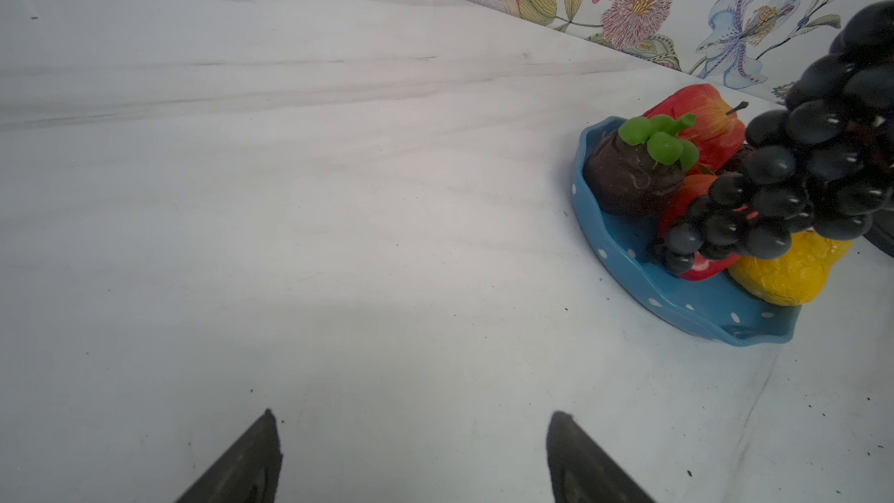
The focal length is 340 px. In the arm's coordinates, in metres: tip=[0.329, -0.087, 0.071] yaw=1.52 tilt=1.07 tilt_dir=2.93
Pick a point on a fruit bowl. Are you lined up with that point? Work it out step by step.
Fruit bowl: pixel (726, 308)
Where the gripper would land, going straight down: (373, 447)
Error right in the picture ~ 0.252 m
Error up in the picture ~ 0.087 m
Picture right, in the arm's axes = (cos(yaw), sin(yaw)) = (cos(1.52), sin(1.52)) = (0.051, 0.999)
Picture up, in the arm's axes = (-sin(yaw), cos(yaw)) = (-0.999, 0.051)
Move = error right * picture right + error up * picture up = 0.252 * (0.051, 0.999) + 0.087 * (-0.999, 0.051) = (-0.074, 0.256) m
Goal = tip + move = (0.329, -0.087) + (-0.074, 0.256) = (0.255, 0.169) m
Distance to move = sqrt((-0.074)**2 + 0.256**2) = 0.266 m
Lined up (within 0.02 m)? 0.266 >= 0.02, so no
